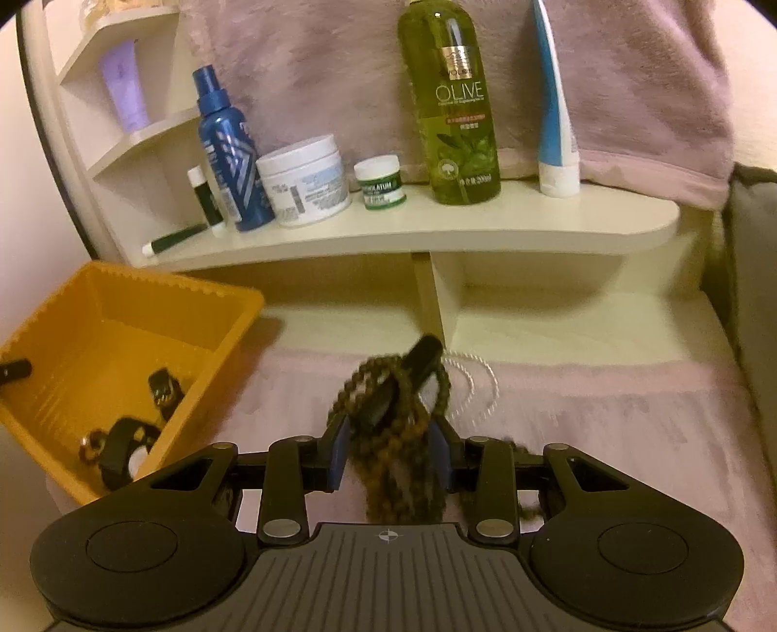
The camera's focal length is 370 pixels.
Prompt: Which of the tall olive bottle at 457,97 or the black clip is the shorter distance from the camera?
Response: Closer: the tall olive bottle

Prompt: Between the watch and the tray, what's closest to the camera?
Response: The watch is closest.

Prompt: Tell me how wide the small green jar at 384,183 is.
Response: I'd say 2.9 centimetres.

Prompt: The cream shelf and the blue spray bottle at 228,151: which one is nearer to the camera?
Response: The cream shelf, it seems.

